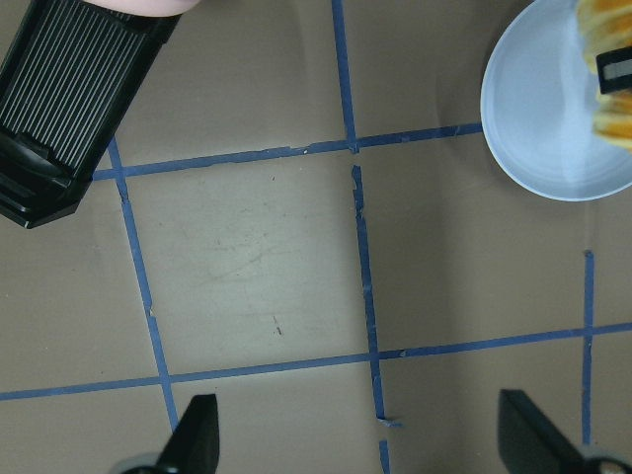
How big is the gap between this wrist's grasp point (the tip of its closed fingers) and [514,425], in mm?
53

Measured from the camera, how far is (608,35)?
1.272 feet

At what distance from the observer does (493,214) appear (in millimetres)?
478

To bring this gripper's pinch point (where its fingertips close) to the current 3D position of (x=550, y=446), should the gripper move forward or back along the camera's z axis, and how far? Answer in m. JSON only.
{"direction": "back", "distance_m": 0.049}

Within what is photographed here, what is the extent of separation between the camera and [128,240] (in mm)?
483

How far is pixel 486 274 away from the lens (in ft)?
1.62

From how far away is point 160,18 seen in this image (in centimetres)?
41.3

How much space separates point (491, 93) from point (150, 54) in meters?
0.33

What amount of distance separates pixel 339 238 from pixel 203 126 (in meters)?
0.18

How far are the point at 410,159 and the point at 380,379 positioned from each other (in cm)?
25.0

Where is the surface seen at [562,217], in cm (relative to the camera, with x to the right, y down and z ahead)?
(25.5, -2.2, 47.9)

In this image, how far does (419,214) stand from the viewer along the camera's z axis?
0.48 metres

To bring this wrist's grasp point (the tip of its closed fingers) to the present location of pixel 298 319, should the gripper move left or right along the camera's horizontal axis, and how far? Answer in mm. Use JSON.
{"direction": "left", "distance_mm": 34}

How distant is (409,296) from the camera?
19.68 inches

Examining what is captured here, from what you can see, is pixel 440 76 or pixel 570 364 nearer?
pixel 440 76

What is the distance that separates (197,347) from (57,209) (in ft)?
0.67

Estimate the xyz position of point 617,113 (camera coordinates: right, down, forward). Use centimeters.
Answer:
(27.5, -11.6, 42.0)

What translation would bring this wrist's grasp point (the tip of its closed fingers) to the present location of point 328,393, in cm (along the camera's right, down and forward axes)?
(-0.1, 12.1, 36.9)

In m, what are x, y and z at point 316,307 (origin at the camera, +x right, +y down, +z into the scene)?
(-0.002, 0.076, 0.503)

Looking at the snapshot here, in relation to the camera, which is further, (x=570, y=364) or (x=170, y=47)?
(x=570, y=364)

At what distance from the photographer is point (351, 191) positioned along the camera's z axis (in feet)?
1.55

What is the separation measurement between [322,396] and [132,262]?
260mm

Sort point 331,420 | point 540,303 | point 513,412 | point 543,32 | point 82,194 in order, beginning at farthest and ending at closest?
point 331,420
point 540,303
point 82,194
point 543,32
point 513,412

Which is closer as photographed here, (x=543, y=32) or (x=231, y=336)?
(x=543, y=32)

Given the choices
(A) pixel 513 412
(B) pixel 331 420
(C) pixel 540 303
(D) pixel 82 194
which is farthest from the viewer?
(B) pixel 331 420

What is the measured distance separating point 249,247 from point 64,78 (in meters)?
0.24

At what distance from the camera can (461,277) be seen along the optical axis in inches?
19.49
